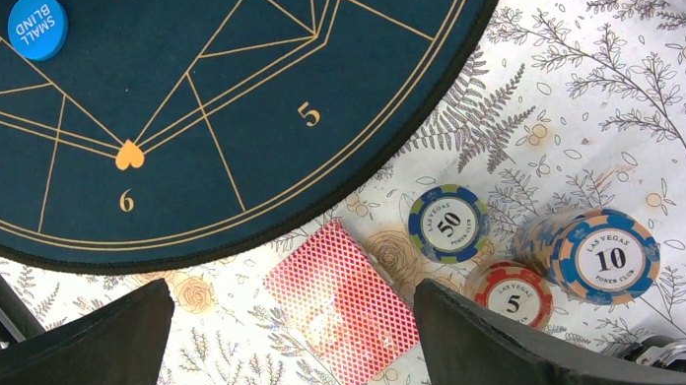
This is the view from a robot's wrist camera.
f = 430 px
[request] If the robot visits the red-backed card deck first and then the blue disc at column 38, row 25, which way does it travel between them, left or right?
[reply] Left.
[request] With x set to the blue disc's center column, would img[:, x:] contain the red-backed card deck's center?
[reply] Yes.
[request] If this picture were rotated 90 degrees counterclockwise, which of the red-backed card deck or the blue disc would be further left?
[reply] The blue disc.
